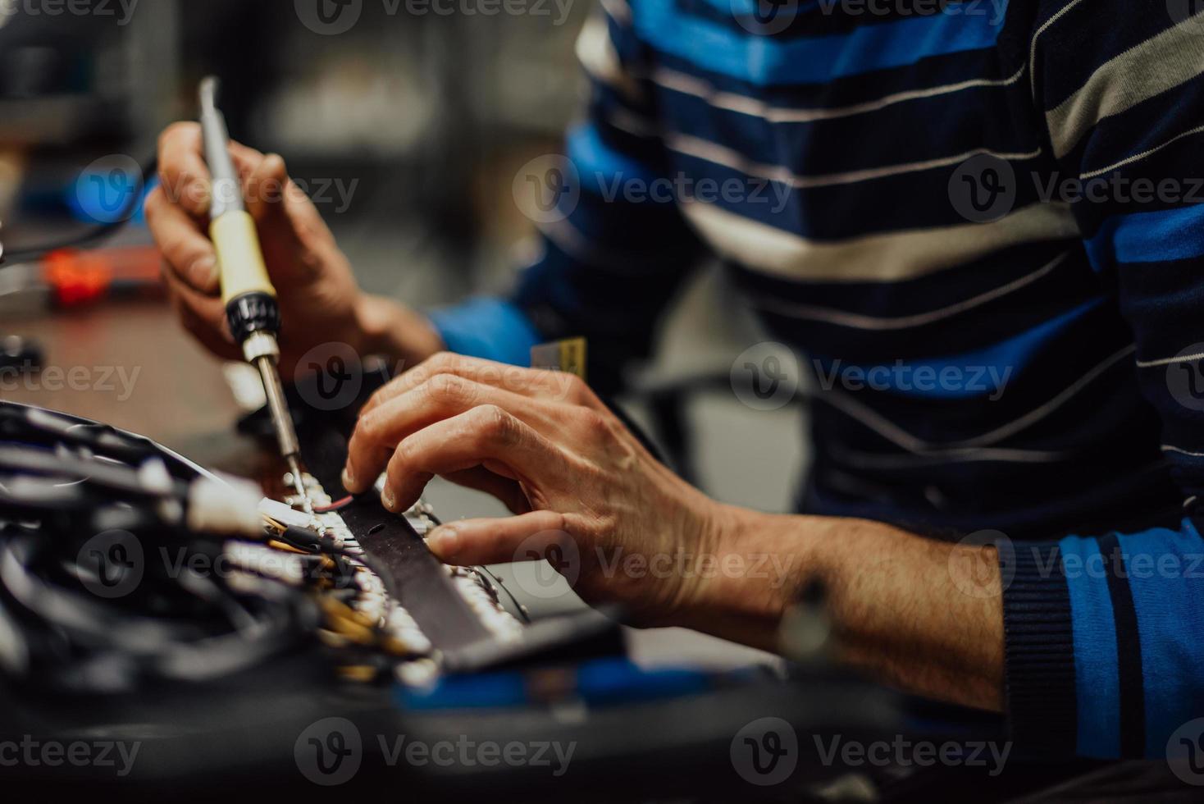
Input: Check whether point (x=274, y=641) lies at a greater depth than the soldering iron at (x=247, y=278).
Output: no
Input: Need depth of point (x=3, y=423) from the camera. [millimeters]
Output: I'd say 629 mm.
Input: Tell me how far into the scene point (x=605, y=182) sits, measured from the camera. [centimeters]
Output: About 101.8 cm from the camera.
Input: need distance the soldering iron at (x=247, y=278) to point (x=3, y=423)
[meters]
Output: roughly 0.135 m
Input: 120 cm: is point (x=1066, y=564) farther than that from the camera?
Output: no
